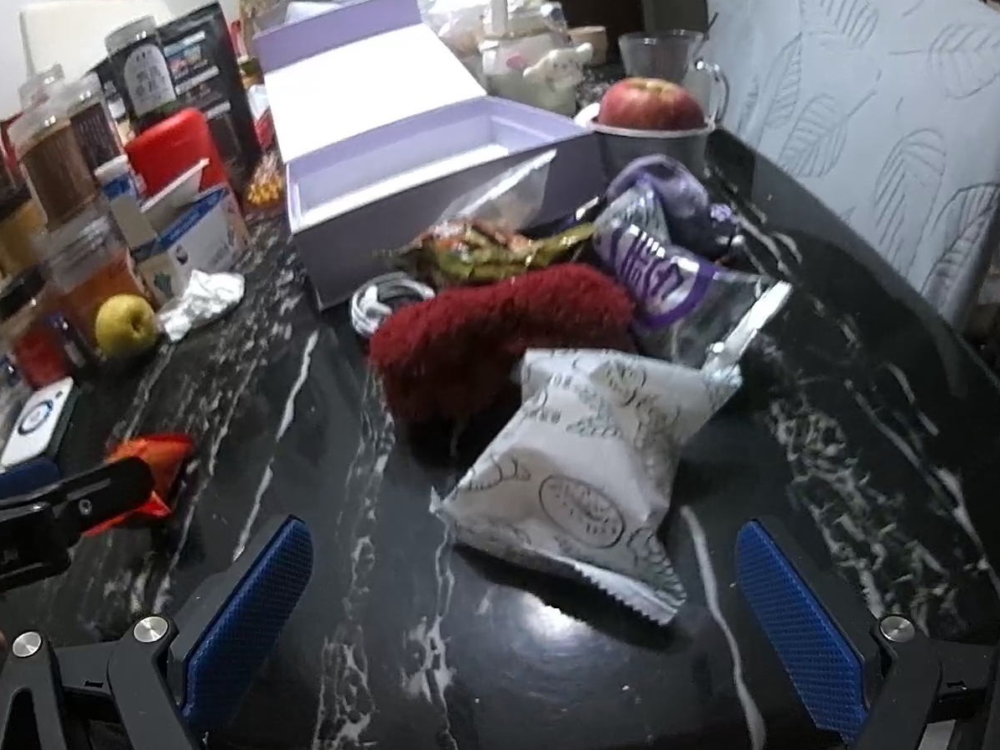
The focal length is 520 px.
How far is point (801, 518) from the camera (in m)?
0.161
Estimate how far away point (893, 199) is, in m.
0.369
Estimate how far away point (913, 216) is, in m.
0.348
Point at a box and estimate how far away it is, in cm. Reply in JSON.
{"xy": [206, 240], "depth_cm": 38.5}
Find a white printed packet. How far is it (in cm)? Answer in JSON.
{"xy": [569, 490], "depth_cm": 14.4}
